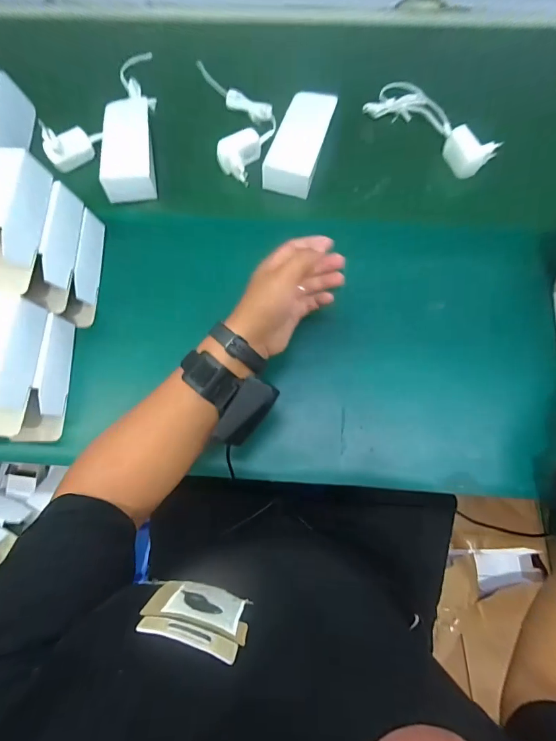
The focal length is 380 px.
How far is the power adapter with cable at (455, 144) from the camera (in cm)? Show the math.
Endpoints: (380, 92), (487, 163)
Physical size ≈ 18.3 cm
Size in the image = √((487 − 380)² + (163 − 92)²) = 128 px
Depth = focal length × physical size ÷ size in the image = 380 × 18.3 ÷ 128 = 54.3 cm
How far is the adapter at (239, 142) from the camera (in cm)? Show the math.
Endpoints: (201, 61), (227, 175)
Physical size ≈ 17.3 cm
Size in the image = √((227 − 201)² + (175 − 61)²) = 117 px
Depth = focal length × physical size ÷ size in the image = 380 × 17.3 ÷ 117 = 56.2 cm
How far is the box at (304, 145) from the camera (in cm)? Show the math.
Endpoints: (314, 92), (281, 194)
Physical size ≈ 15.1 cm
Size in the image = √((314 − 281)² + (194 − 92)²) = 107 px
Depth = focal length × physical size ÷ size in the image = 380 × 15.1 ÷ 107 = 53.6 cm
